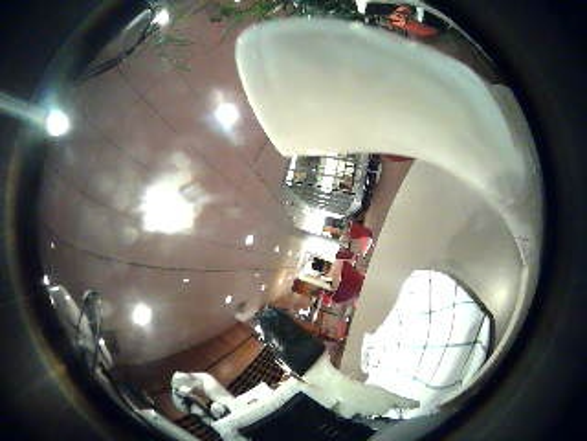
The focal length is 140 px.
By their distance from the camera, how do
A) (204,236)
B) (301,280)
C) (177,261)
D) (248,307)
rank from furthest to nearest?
(301,280) → (248,307) → (204,236) → (177,261)

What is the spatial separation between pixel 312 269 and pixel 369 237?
15.405 ft

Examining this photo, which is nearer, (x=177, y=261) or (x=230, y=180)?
(x=177, y=261)

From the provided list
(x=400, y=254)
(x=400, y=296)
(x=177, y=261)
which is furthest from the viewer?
(x=177, y=261)

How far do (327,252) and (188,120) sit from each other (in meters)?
6.193

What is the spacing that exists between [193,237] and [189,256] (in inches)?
13.56

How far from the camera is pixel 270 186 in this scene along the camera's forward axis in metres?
3.981

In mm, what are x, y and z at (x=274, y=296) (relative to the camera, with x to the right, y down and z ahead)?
(-807, 3744, 5960)

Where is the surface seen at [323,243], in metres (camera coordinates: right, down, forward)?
(1.417, 1.177, 5.993)

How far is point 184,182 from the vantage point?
5.613 feet

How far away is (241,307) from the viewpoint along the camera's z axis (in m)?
3.847

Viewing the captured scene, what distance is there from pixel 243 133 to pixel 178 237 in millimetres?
2271

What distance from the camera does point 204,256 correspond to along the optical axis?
236.8 cm

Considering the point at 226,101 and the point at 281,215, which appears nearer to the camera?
the point at 226,101

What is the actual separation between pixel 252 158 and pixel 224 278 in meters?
2.901

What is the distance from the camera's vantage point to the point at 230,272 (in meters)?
3.163

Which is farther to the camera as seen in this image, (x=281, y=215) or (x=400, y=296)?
(x=281, y=215)

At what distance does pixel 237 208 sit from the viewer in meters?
2.971

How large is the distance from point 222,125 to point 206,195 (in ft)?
4.107

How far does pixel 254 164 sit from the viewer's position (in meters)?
3.086

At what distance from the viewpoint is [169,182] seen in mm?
1492

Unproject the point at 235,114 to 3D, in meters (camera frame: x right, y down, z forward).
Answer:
(-1.043, -1.904, 2.133)

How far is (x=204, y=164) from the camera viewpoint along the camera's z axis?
194.6 centimetres
